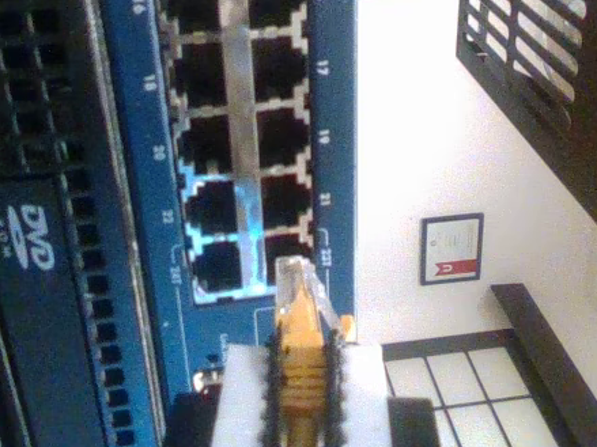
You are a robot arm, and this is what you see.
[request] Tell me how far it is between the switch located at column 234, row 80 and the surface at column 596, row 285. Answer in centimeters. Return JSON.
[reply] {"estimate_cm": 508.1}
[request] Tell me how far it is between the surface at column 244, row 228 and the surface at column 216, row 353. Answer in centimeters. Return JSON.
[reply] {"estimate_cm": 3.1}
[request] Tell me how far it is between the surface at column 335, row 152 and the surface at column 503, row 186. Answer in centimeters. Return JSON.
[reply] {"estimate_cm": 450.8}
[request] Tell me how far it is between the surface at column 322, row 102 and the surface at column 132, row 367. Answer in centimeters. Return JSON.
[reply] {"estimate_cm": 6.3}
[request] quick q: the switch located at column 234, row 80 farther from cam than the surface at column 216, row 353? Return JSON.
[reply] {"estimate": false}
